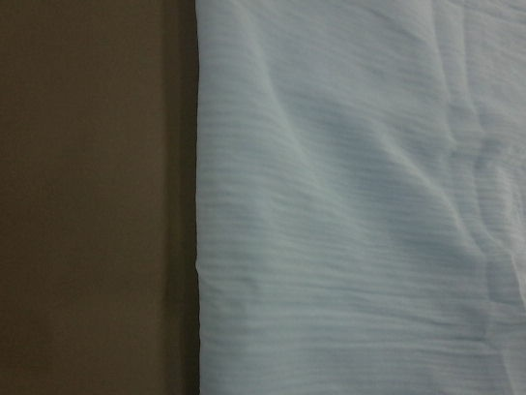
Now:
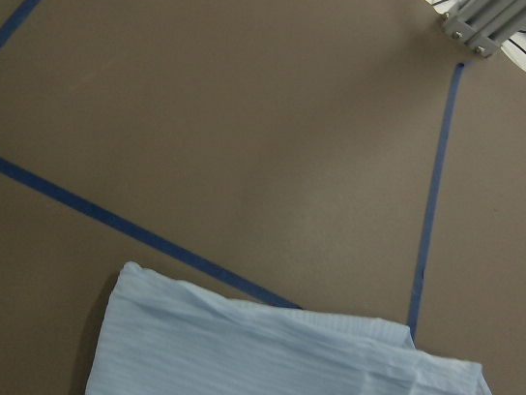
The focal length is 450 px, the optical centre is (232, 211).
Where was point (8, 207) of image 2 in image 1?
out of view
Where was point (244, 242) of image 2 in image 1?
out of view
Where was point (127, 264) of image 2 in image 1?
out of view
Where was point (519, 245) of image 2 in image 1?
out of view
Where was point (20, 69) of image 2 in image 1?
out of view
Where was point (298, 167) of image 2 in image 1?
out of view
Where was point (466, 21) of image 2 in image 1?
out of view
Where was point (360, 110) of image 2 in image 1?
out of view
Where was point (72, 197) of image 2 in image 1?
out of view
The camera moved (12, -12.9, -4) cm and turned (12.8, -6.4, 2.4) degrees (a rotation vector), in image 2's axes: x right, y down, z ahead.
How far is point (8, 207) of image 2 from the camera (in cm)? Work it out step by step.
Match in image 1: out of view, so can't triangulate
Estimated depth ≈ 31.1 cm
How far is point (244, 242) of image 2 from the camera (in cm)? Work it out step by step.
Match in image 1: out of view, so can't triangulate
Estimated depth ≈ 35.6 cm
